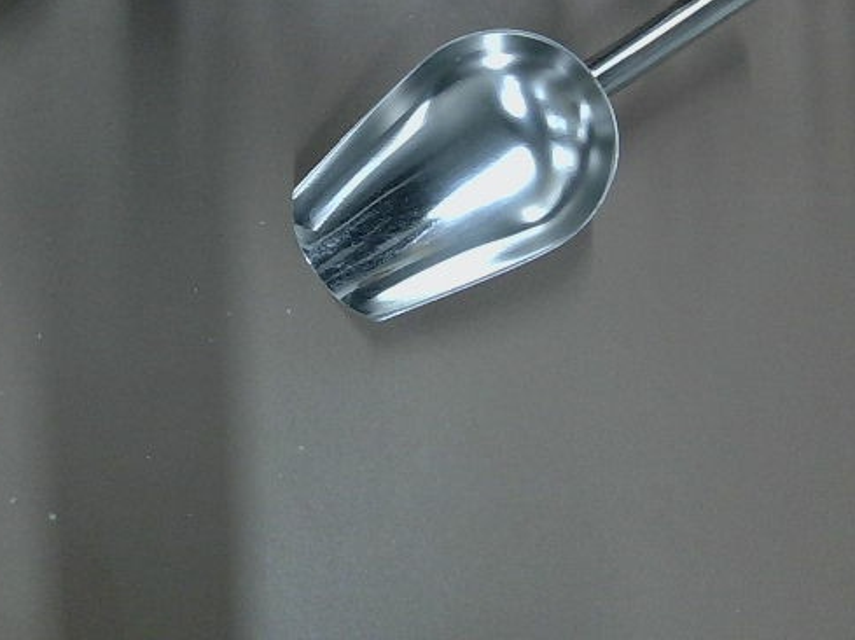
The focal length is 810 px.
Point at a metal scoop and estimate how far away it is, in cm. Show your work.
Pixel: (453, 177)
Edges: (512, 30), (600, 205)
Apparent span = √((600 - 512)² + (205 - 30)²) = 196 px
True span ≈ 8.3 cm
Distance from the camera = focal length · true span / apparent span = 810 · 8.3 / 196 = 34.3 cm
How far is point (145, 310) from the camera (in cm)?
37.3
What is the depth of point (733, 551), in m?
0.375
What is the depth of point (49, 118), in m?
0.374
